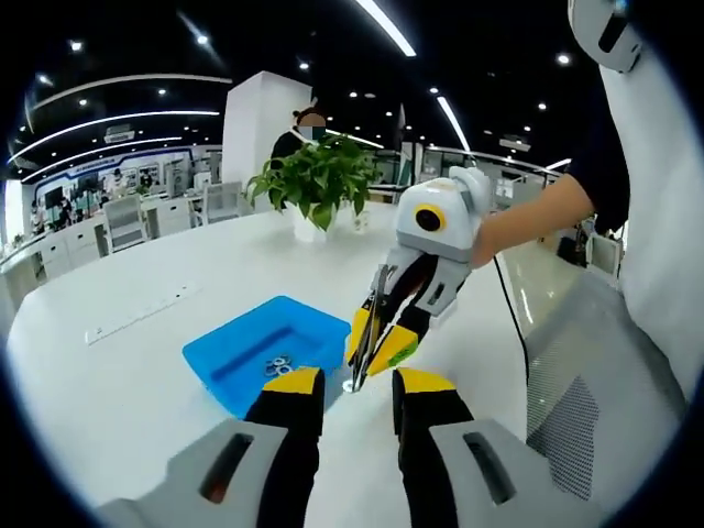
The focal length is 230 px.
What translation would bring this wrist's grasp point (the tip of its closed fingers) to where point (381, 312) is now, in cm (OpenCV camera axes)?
(1.7, -1.7, 8.2)

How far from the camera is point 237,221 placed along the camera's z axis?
99.5 centimetres

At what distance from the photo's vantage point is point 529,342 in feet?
0.989

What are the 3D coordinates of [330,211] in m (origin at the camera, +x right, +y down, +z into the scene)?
(-0.073, -0.147, 0.625)

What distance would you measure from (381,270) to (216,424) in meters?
0.236

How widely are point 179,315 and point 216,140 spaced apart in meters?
6.143

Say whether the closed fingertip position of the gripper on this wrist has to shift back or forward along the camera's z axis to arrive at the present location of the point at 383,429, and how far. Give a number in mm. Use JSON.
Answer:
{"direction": "forward", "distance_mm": 71}

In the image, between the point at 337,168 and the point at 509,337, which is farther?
the point at 337,168

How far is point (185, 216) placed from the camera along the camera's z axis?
78.55 inches

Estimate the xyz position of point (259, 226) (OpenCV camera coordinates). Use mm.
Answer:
(-414, -165, 914)

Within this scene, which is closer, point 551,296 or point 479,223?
point 479,223

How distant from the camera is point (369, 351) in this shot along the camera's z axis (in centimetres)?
17.8

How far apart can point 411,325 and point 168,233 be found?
8.867ft

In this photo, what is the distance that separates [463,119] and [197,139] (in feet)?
20.679

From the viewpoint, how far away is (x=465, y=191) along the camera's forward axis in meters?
0.180

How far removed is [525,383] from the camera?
225mm

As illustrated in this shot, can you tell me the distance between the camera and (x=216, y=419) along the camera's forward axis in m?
0.166

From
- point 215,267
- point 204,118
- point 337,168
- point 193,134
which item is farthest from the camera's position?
point 193,134

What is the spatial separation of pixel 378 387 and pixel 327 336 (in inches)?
3.67

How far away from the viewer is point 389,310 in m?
0.204

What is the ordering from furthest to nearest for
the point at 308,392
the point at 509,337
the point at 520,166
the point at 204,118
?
the point at 520,166 > the point at 204,118 > the point at 509,337 > the point at 308,392

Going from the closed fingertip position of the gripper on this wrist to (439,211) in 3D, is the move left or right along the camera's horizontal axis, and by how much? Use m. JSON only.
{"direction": "right", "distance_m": 0.063}

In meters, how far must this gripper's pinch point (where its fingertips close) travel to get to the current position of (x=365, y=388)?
0.147

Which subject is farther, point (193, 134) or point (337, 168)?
point (193, 134)

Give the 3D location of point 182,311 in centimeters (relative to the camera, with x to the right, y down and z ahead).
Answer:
(-31.0, 8.3, 32.1)

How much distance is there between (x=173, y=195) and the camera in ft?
7.701

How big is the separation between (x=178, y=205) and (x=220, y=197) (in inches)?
20.17
